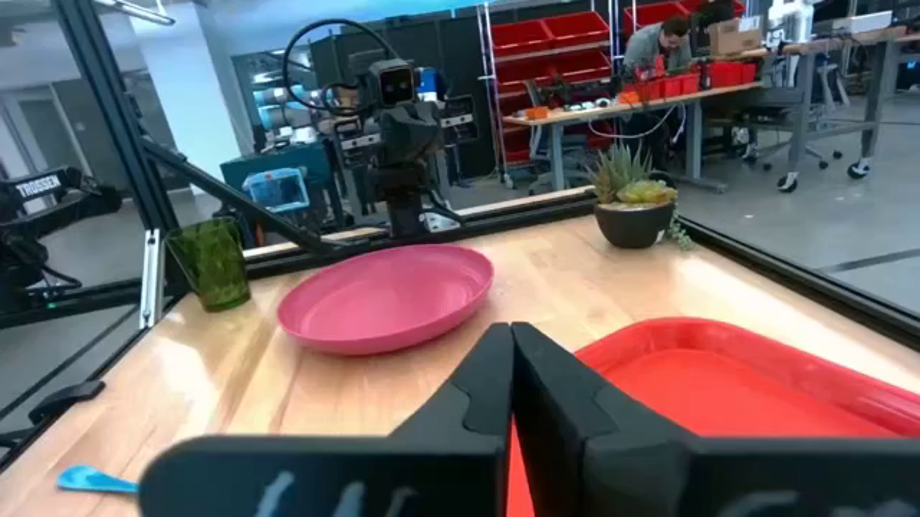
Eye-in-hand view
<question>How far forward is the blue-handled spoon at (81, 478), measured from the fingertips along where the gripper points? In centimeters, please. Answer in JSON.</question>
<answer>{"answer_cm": 17.1}</answer>
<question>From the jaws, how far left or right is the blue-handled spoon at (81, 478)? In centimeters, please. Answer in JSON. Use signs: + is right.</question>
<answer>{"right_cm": -30.2}</answer>
